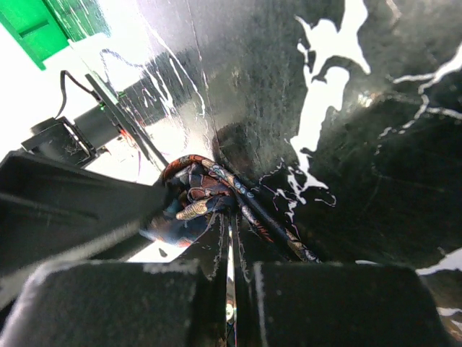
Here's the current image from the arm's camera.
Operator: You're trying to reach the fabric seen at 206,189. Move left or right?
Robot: Left
